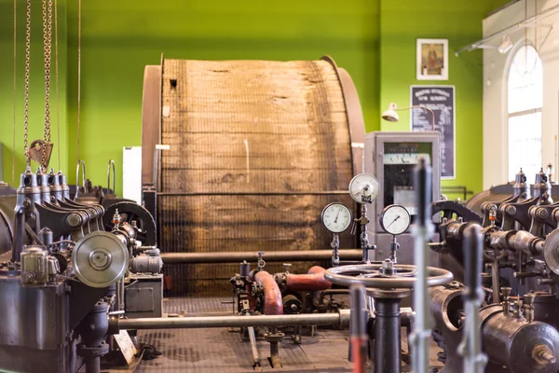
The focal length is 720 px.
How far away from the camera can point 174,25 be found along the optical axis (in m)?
11.8

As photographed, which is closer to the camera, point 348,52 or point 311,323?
point 311,323

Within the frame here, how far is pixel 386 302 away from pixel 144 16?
9189mm

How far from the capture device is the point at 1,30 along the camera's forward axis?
1120 centimetres

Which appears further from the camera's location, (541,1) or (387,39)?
(387,39)

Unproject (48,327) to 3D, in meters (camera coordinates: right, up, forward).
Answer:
(-1.12, -0.69, 3.52)

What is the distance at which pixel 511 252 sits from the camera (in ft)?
15.4

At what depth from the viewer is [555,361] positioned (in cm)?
356

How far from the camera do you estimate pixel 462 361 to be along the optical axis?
12.9 feet

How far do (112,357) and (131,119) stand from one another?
297 inches

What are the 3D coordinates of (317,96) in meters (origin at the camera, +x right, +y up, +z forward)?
(0.38, 0.91, 7.34)

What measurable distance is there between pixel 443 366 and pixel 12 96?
29.3 ft

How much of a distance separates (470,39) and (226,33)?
412cm

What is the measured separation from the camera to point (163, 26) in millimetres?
11766

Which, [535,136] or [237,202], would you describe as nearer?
[237,202]

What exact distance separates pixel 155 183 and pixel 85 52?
5827mm

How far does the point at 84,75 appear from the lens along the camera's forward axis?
38.1ft

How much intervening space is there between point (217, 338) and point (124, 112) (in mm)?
7043

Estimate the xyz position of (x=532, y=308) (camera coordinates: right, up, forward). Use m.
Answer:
(1.30, -0.62, 3.71)

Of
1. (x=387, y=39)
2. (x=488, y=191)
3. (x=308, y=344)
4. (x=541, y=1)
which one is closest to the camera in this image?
(x=308, y=344)

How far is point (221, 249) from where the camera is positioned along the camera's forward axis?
6.61m

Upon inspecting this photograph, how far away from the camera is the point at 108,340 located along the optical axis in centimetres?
453

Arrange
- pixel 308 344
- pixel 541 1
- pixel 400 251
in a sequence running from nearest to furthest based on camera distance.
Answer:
1. pixel 308 344
2. pixel 400 251
3. pixel 541 1
